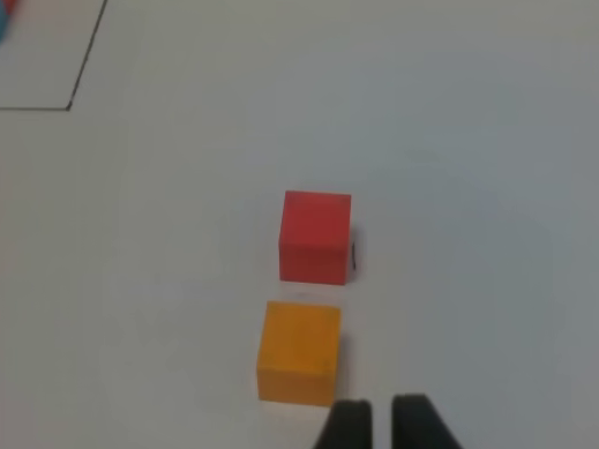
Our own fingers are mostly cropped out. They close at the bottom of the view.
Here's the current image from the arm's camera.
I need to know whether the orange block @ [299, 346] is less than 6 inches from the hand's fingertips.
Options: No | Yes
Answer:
No
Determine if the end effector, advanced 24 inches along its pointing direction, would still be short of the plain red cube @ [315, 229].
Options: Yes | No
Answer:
No
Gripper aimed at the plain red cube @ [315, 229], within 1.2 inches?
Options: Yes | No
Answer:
No
